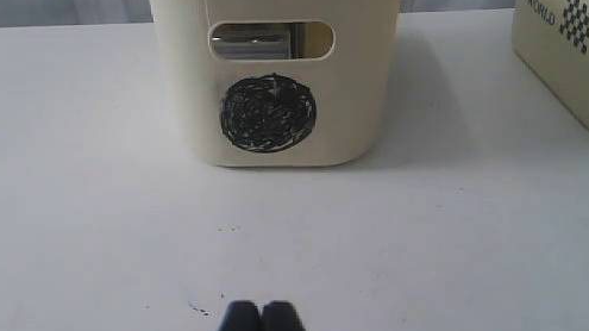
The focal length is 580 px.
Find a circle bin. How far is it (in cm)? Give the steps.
Position in the image: (284, 106)
Opposite edges: (160, 47), (393, 47)
Size in the image = 393 - 160 = 233 px
Actual size: about 15.8 cm
Depth = focal length * actual size / size in the image = 580 * 15.8 / 233 = 39.3 cm
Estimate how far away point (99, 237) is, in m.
0.39
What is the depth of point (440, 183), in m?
0.42
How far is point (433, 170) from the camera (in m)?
0.43
